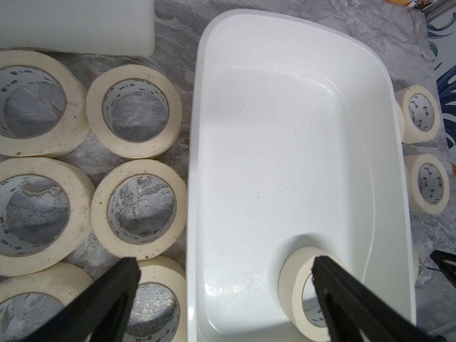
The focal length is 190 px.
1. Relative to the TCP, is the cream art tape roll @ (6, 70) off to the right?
no
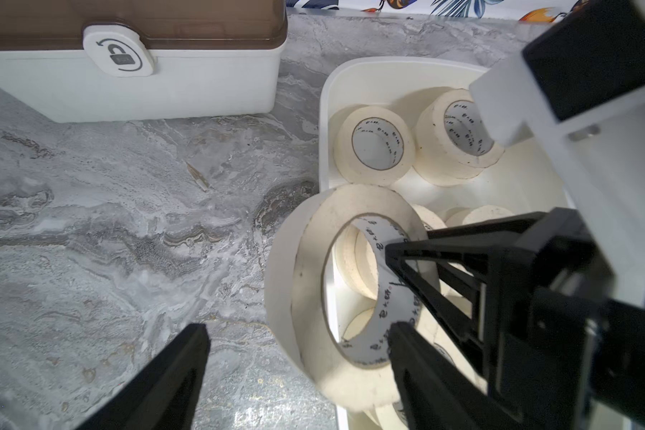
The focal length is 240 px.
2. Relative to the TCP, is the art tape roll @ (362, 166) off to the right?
yes
